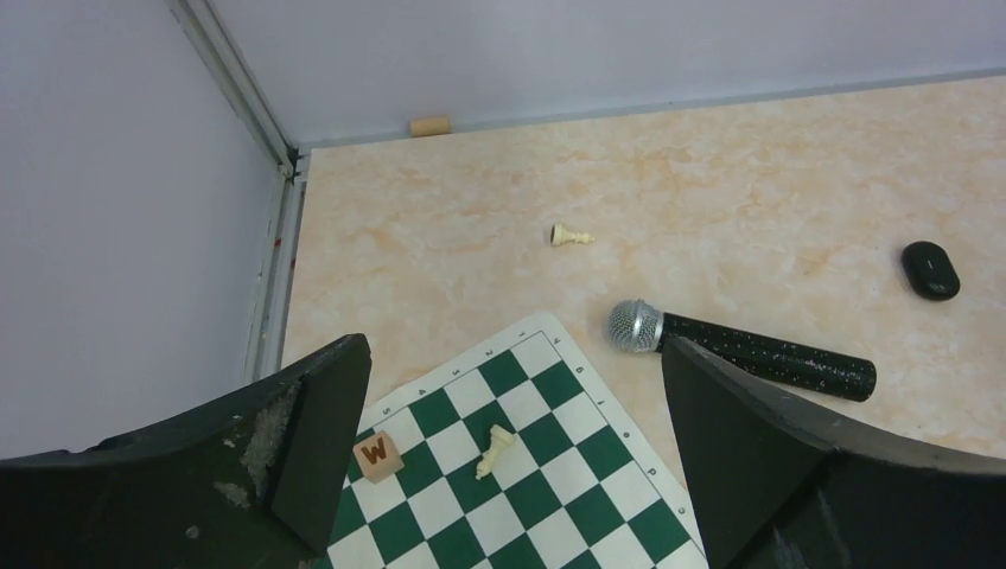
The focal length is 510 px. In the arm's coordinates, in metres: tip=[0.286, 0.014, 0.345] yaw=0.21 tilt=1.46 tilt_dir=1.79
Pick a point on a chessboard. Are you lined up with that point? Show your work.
Chessboard: at (578, 504)
Where the gripper would land if lowered vertically: (537, 528)
Offset right in the image ≈ 0.035 m
Offset up in the image ≈ 0.017 m
Image right, in the arm's axes = (cos(yaw), sin(yaw)) = (cos(0.21), sin(0.21)) = (0.978, 0.208)
Image up, in the arm's axes = (-sin(yaw), cos(yaw)) = (-0.208, 0.978)
Move = offset right × image right + offset up × image up = 0.035 × (0.978, 0.208) + 0.017 × (-0.208, 0.978) = (0.031, 0.024) m
New position = tip + move = (0.286, 0.014) + (0.031, 0.024) = (0.317, 0.038) m
Length of the move = √(0.031² + 0.024²) = 0.039 m
Lined up (within 0.02 m)? 0.039 ≥ 0.02, so no
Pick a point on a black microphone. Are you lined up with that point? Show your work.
Black microphone: at (777, 360)
Where the gripper would land if lowered vertically: (537, 528)
Offset right in the image ≈ 0.217 m
Offset up in the image ≈ 0.127 m
Image right, in the arm's axes = (cos(yaw), sin(yaw)) = (cos(0.21), sin(0.21)) = (0.978, 0.208)
Image up, in the arm's axes = (-sin(yaw), cos(yaw)) = (-0.208, 0.978)
Move = offset right × image right + offset up × image up = 0.217 × (0.978, 0.208) + 0.127 × (-0.208, 0.978) = (0.186, 0.169) m
New position = tip + move = (0.286, 0.014) + (0.186, 0.169) = (0.472, 0.183) m
Length of the move = √(0.186² + 0.169²) = 0.251 m
Lined up (within 0.02 m)? 0.251 ≥ 0.02, so no
